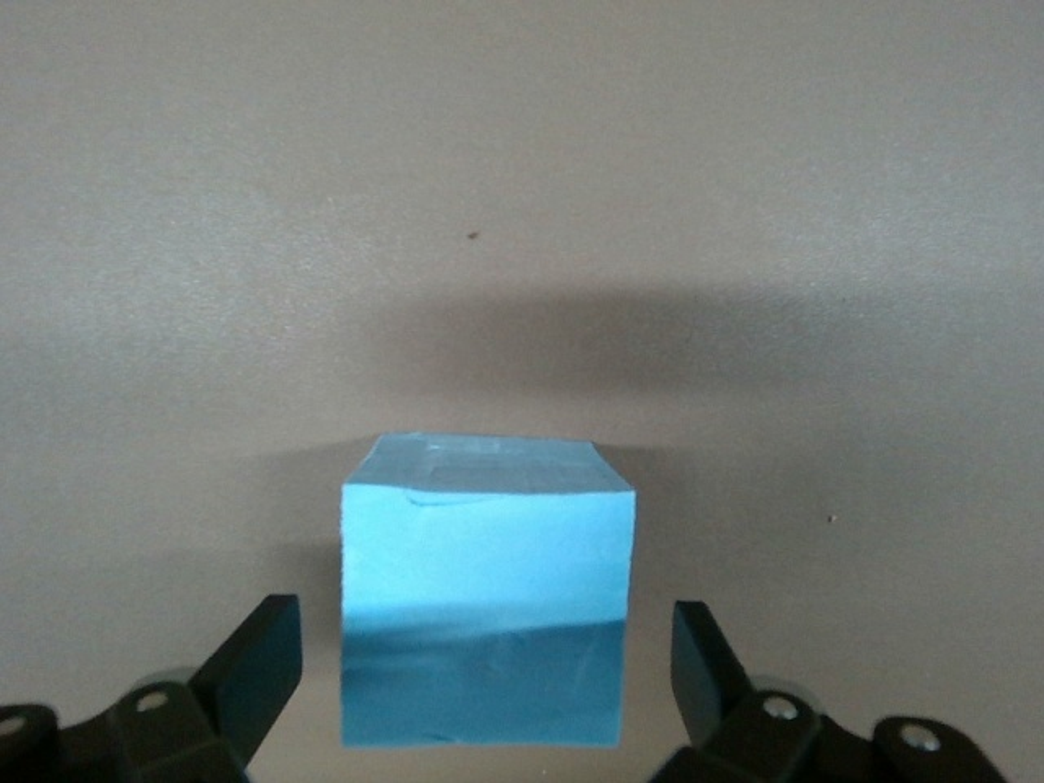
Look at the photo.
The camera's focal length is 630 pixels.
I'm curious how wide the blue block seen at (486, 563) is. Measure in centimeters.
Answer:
5.6
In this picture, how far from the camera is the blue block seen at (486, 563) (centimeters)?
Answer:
12.3
